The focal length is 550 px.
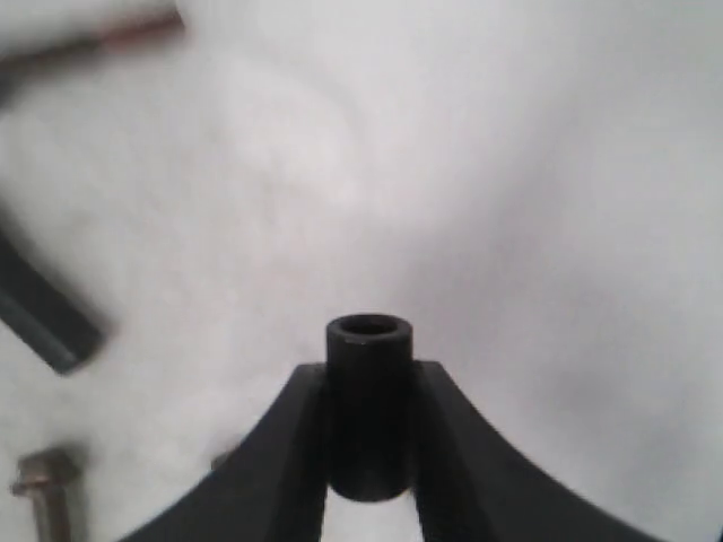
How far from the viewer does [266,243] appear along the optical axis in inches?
6.85

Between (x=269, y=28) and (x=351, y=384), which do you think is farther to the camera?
(x=269, y=28)

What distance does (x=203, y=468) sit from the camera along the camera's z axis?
0.565 feet

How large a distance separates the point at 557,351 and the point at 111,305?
14.5 cm

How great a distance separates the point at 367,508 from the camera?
180mm

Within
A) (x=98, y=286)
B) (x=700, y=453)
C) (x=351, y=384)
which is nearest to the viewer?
(x=351, y=384)

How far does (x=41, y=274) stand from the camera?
0.166 meters

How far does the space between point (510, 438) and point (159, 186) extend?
0.139 metres

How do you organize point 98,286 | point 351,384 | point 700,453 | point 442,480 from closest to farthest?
point 442,480, point 351,384, point 98,286, point 700,453

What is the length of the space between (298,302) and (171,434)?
0.056 metres

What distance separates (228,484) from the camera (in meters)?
0.073

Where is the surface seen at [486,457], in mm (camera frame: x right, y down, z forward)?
(19, 29, 78)

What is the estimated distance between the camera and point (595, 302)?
189 millimetres

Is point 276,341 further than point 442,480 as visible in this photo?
Yes

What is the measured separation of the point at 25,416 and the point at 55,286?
4.0cm

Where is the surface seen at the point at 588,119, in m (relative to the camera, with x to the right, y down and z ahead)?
(0.079, -0.044, 0.187)

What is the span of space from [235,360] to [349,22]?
0.113 m

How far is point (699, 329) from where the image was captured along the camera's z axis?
0.195 metres

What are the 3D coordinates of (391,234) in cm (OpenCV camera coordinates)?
(1.2, -0.5, 17.9)

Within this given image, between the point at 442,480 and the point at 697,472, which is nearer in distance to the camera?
the point at 442,480

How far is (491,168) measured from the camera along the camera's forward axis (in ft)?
0.601

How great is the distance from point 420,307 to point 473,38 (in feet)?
0.293

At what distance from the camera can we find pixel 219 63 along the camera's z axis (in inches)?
6.70
